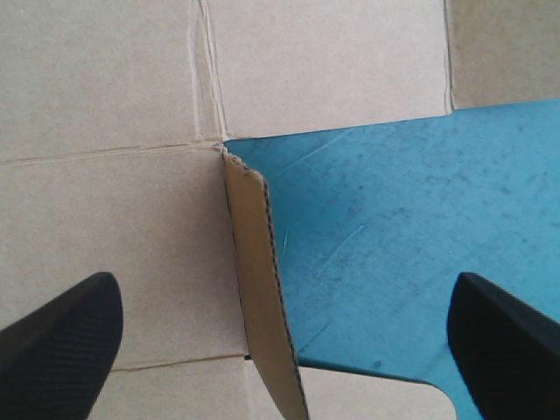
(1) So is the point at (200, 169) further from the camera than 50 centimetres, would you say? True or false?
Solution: False
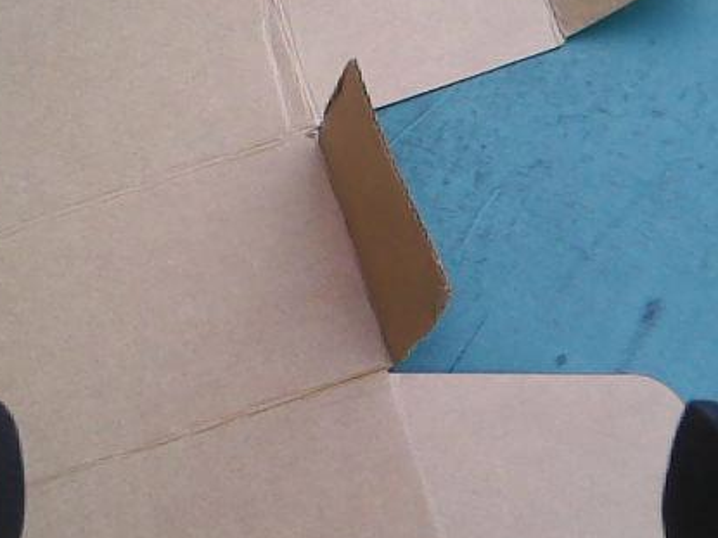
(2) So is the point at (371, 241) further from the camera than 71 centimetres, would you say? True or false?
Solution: False
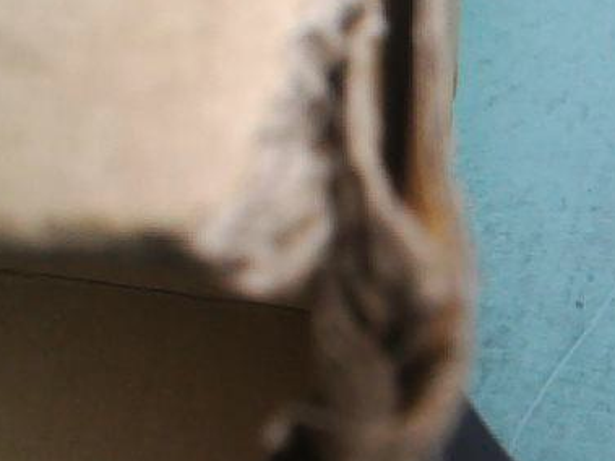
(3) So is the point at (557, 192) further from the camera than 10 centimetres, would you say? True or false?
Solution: True
